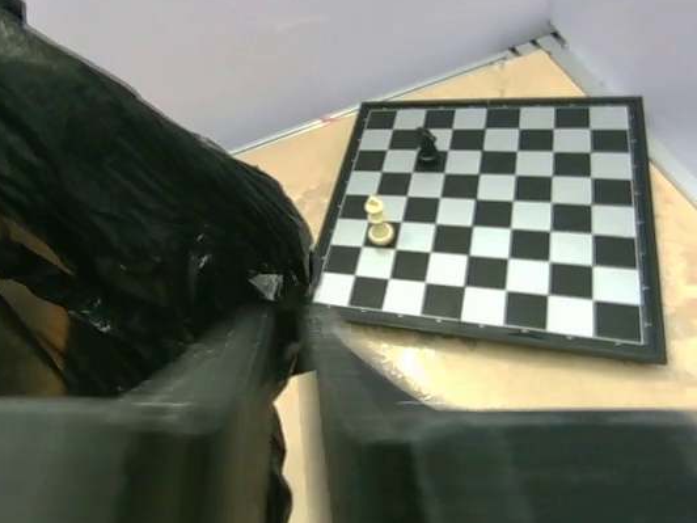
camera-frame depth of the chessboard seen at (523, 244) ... 49.2 cm
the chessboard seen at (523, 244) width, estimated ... 31.5 cm
